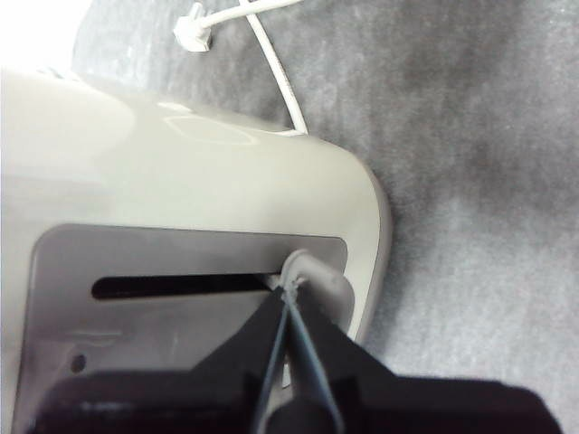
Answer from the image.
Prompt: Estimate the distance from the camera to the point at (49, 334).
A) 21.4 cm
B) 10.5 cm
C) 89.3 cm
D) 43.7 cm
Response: B

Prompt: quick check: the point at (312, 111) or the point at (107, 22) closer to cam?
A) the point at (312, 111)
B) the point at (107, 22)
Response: A

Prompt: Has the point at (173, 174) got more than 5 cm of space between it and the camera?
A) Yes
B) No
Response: A

